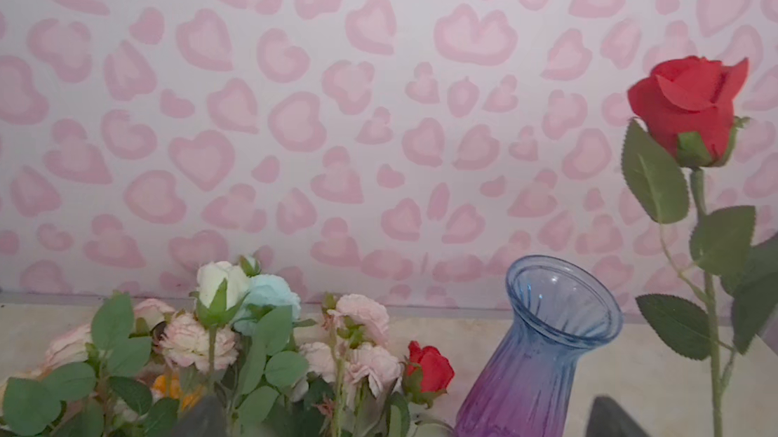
Prompt: Measuring the gap starting at the gripper and ending at the red rose at x=682, y=97, which direction would the ruler point, from the camera's view, left or right?
Response: right

Prompt: Would the red rose at x=682, y=97 need a longer hook than the blue vase to pull it in to the camera?
Response: no

Prompt: Would an on-camera flash light the red rose at x=682, y=97 more strongly than the blue vase?
Response: yes

Prompt: Suppose the wrist-camera picture is spun 180 degrees. Of the red rose at x=682, y=97 or the blue vase, which ends up closer to the image's bottom?
Response: the red rose

Prompt: Where would the blue vase land, bottom or top, once the image is given a quarter-turn counterclockwise?
Response: top

Prompt: Placing a thin print of this photo face down on a lightbox and looking down through the paper, which side would the blue vase appear on: right or left?
Response: left

